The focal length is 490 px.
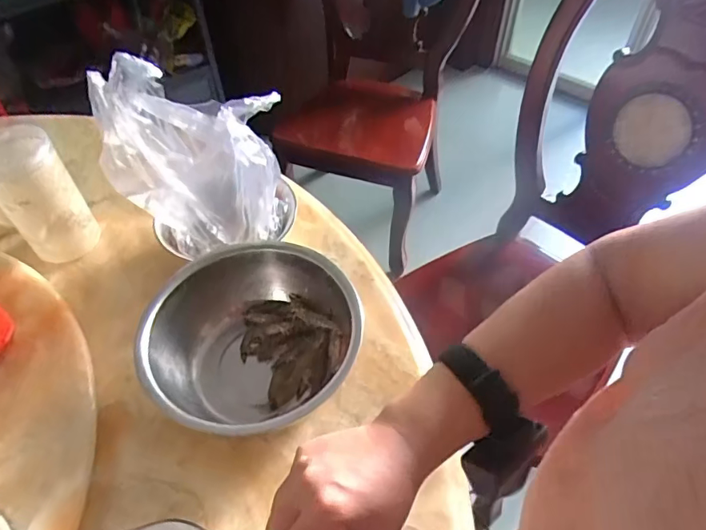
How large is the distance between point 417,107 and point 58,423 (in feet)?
4.556

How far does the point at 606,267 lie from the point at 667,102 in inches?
24.80

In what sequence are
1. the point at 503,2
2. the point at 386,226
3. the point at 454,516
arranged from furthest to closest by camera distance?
the point at 503,2 → the point at 386,226 → the point at 454,516

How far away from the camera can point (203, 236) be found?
55.4 centimetres

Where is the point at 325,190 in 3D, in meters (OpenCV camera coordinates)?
(-0.083, -0.223, 1.468)

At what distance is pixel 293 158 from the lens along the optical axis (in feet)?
4.661

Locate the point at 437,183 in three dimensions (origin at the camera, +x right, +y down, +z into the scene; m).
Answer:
(0.328, -0.315, 1.892)

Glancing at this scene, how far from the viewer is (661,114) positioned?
0.812 m

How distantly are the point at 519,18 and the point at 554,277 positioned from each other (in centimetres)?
204.6

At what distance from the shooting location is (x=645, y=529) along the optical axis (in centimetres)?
21.1

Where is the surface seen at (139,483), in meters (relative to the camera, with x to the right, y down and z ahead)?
(-0.197, 0.202, 0.449)

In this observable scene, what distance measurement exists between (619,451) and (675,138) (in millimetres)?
763

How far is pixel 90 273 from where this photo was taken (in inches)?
24.08

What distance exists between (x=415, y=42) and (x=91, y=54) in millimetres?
922

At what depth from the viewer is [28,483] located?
0.420 metres

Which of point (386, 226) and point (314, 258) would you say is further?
point (386, 226)

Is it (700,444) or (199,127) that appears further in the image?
(199,127)

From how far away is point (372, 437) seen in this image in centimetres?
33.1

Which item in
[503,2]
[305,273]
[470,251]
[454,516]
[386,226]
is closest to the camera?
[454,516]

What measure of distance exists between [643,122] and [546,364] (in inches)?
26.33

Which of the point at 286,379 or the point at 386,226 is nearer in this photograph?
the point at 286,379

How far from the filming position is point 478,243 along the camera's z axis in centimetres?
109.3

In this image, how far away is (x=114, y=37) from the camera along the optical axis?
4.428 feet
